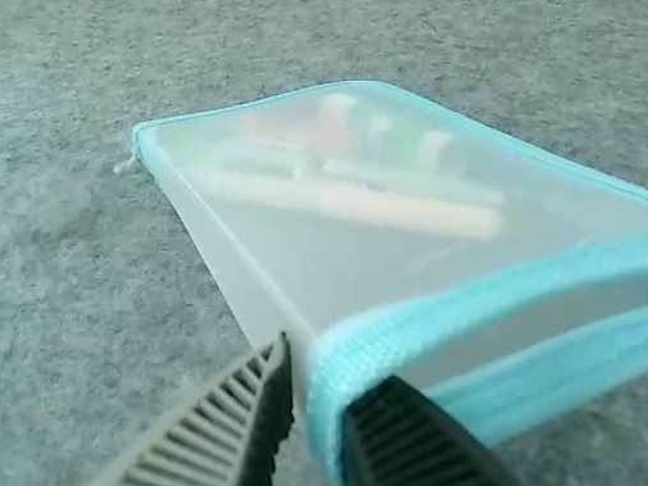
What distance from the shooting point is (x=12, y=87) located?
0.325m

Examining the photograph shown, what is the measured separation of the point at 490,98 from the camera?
0.978 feet

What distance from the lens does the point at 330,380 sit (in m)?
0.103

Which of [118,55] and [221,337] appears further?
[118,55]

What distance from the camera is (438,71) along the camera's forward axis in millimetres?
315

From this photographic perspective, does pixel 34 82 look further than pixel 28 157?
Yes

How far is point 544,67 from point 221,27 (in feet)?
0.620

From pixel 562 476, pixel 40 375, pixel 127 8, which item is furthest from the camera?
pixel 127 8

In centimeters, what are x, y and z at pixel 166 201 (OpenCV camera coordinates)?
(-7.0, -1.8, 26.4)

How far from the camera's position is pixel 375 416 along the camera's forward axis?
98mm

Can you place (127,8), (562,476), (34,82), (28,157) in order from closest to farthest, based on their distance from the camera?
(562,476), (28,157), (34,82), (127,8)

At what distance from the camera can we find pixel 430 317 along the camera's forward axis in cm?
10.7

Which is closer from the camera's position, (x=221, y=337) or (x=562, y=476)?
(x=562, y=476)

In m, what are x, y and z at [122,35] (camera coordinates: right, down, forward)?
(-0.119, -0.123, 0.354)

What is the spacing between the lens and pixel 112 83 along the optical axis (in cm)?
32.3

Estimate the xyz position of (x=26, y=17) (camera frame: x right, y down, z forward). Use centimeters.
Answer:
(-18.4, -14.0, 37.3)

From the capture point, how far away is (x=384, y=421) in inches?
3.78

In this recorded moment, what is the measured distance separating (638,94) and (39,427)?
30.7cm

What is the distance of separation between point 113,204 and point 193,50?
0.121 meters

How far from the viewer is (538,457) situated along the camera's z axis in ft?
0.593

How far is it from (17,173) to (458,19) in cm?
25.4

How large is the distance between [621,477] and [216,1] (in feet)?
1.116

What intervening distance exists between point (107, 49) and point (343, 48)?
0.447 ft
